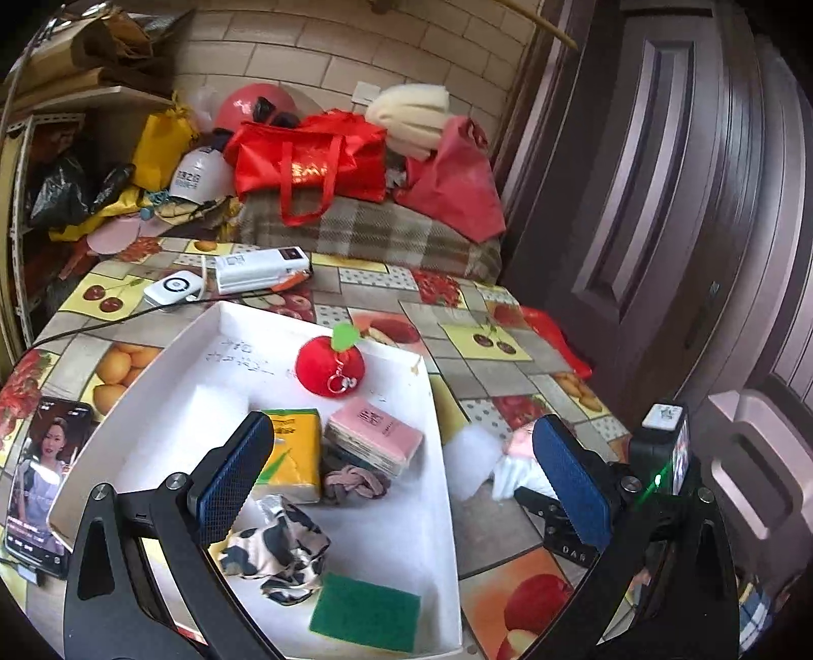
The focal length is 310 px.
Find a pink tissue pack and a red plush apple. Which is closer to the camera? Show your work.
Pink tissue pack: at (362, 429), depth ≈ 24.3 cm
Red plush apple: at (329, 367), depth ≈ 29.0 cm
Comparison: 24.3 < 29.0
Closer to the camera: pink tissue pack
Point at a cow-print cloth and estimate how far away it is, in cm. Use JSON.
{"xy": [283, 553], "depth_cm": 13.0}
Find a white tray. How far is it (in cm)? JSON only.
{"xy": [229, 365], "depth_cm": 29.6}
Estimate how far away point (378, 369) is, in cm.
35.9
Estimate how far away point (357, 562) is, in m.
0.171
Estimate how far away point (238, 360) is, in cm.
30.6
